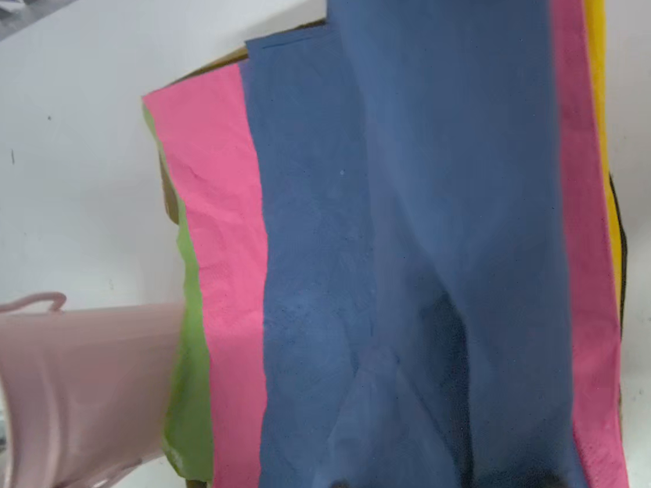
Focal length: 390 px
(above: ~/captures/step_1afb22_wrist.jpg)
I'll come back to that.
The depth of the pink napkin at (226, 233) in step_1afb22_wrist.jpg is 20.3 cm.
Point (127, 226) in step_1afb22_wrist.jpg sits 34.2 cm from the camera.
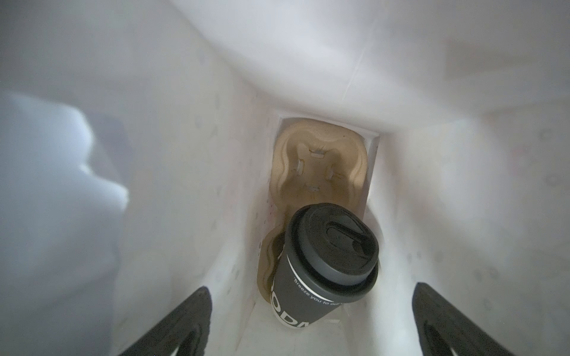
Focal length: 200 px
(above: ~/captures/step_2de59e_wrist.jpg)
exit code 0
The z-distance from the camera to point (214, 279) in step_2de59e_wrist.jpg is 14.4 cm.
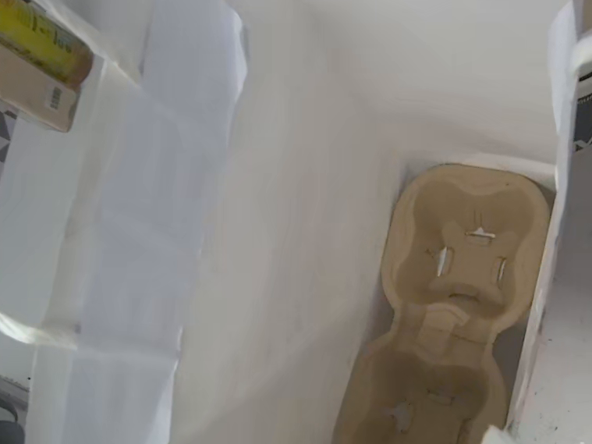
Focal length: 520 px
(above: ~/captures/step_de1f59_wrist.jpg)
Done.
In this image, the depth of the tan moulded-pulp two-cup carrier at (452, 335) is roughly 32.8 cm.
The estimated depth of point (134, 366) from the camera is 18.4 cm.
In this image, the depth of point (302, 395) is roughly 29.8 cm.
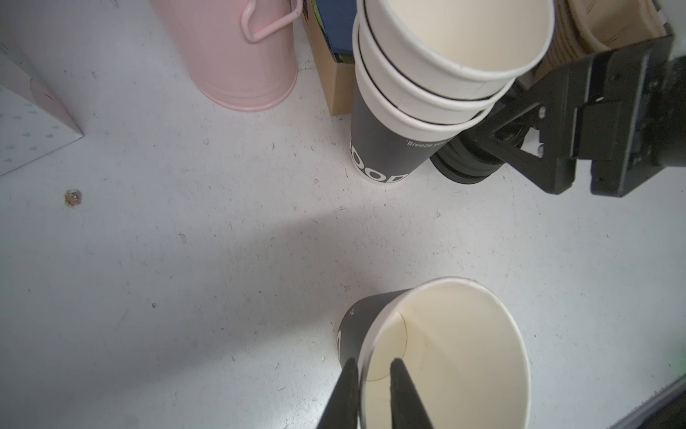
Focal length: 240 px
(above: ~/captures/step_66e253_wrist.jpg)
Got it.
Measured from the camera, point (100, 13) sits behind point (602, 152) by 7.3 cm.
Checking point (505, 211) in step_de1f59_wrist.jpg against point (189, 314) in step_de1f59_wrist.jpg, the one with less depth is point (189, 314) in step_de1f59_wrist.jpg.
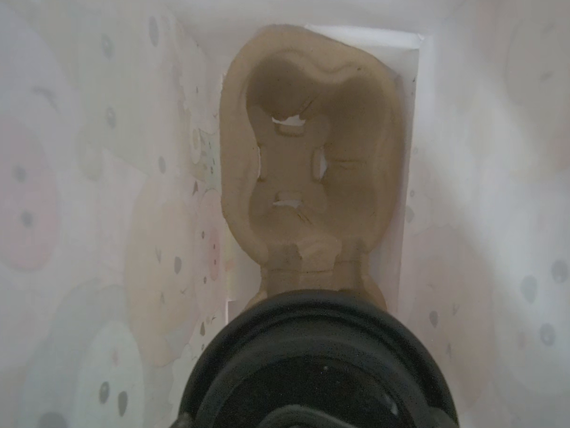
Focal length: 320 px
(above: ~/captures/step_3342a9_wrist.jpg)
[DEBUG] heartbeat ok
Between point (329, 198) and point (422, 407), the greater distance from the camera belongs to point (329, 198).
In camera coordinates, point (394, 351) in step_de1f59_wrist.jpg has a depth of 33.9 cm.
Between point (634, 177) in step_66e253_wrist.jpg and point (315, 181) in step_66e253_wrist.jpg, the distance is 21.3 cm.
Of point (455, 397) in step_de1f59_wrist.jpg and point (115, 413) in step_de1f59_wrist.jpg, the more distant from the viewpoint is point (455, 397) in step_de1f59_wrist.jpg.
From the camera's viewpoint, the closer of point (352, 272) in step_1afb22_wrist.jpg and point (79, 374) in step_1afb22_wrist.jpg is point (352, 272) in step_1afb22_wrist.jpg.
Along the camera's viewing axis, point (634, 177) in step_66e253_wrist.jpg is 13.3 cm out.
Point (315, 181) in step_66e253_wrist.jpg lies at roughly 22.1 cm from the camera.
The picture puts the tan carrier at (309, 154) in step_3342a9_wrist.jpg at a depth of 21.9 cm.
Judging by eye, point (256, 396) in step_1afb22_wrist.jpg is 19.1 cm from the camera.
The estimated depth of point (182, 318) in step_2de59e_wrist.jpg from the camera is 7.5 cm.
